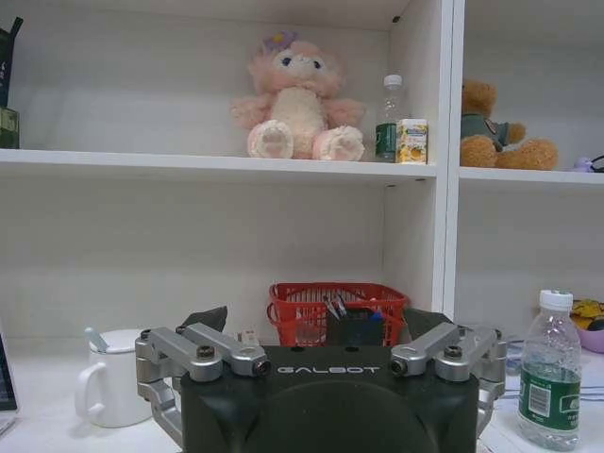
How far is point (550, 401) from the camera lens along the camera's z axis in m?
0.409

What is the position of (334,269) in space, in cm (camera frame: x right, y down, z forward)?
(8.1, 8.7, 81.2)

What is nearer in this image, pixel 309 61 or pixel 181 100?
pixel 309 61

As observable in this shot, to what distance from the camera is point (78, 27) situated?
735 mm

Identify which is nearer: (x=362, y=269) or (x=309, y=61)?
(x=309, y=61)

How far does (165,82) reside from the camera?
2.489 feet

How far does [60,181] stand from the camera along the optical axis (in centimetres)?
74.2

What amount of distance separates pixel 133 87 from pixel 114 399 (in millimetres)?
600

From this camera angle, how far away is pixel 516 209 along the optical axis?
0.854 metres

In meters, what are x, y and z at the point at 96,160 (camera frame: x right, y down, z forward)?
(-0.287, -0.099, 0.524)

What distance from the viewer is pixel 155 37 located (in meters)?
0.752

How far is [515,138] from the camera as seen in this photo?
2.454 feet

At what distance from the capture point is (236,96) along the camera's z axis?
0.775 meters

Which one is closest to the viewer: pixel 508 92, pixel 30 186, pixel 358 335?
pixel 358 335

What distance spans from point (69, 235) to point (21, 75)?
332 mm

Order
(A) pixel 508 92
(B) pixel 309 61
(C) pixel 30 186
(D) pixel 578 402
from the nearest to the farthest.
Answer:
(D) pixel 578 402
(B) pixel 309 61
(C) pixel 30 186
(A) pixel 508 92

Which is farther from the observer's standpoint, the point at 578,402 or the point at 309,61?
the point at 309,61

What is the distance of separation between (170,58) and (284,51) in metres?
0.252

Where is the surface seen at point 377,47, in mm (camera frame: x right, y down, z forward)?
(174, -400, 804)

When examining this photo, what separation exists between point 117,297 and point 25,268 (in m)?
0.191

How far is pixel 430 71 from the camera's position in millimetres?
607

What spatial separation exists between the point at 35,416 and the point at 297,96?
0.613 m

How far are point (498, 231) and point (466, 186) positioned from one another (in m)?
0.220
